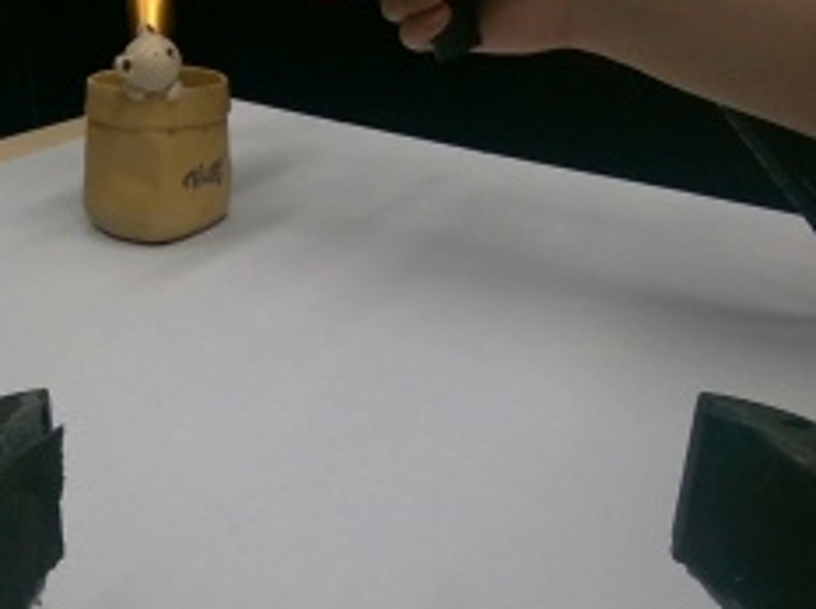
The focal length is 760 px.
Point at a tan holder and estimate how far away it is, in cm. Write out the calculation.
Location: (159, 176)
Edges: (85, 154), (225, 154)
Size in the image = 225 − 85 = 140 px
Actual size ≈ 7.3 cm
Distance from the camera = focal length × actual size ÷ size in the image = 760 × 7.3 ÷ 140 = 39.6 cm
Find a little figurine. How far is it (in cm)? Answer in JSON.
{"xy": [148, 68], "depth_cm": 35.5}
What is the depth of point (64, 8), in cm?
150.8
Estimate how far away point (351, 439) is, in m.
0.279
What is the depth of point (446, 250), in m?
0.424
